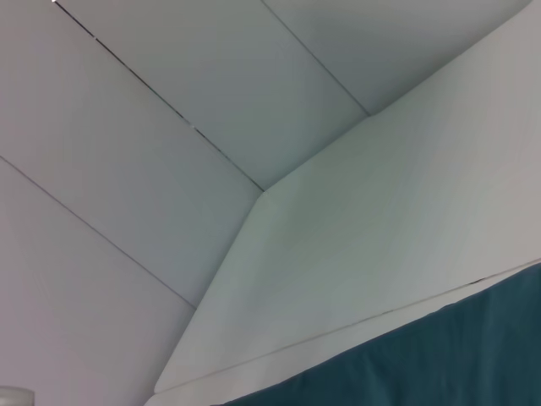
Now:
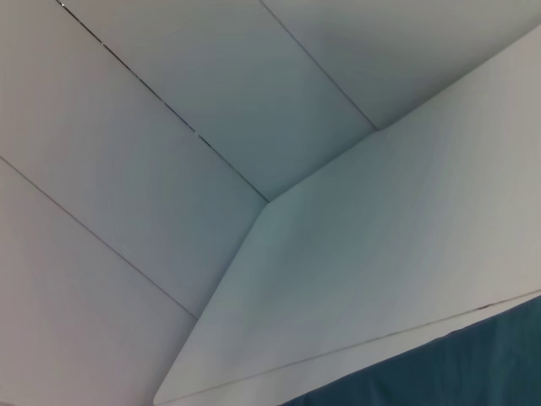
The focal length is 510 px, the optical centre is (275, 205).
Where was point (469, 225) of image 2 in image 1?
[461, 203]
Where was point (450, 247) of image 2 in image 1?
[443, 225]
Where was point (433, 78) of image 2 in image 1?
[424, 62]
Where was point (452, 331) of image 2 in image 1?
[445, 306]
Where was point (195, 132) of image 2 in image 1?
[189, 123]
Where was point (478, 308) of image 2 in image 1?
[470, 282]
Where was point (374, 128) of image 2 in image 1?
[366, 114]
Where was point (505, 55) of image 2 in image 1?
[494, 37]
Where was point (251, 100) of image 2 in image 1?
[244, 89]
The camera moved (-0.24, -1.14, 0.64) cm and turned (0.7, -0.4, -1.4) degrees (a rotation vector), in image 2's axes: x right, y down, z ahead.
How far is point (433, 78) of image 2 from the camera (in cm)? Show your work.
In image 1: (424, 62)
Lens distortion: small
With the camera's turn undone = (424, 62) rotated by (-0.7, 0.4, 1.4) degrees = (431, 72)
Parallax in y = 72 − 78 = -6 px, too small to triangulate
Depth ≈ 95.4 cm
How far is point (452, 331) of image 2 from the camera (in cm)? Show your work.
In image 1: (445, 306)
Lens distortion: small
With the camera's turn undone = (445, 306) rotated by (-0.7, 0.4, 1.4) degrees = (447, 317)
Parallax in y = 317 − 331 = -14 px
Pixels from centre = 317 − 205 = 112 px
Depth = (focal length × move down − pixels from centre × move ahead) / parallax = (510 × (-1.14) − 112 × 0.64) / (-14) = (-581.4 − 71.68) / (-14) = -653.08 / (-14) = 46.6 cm
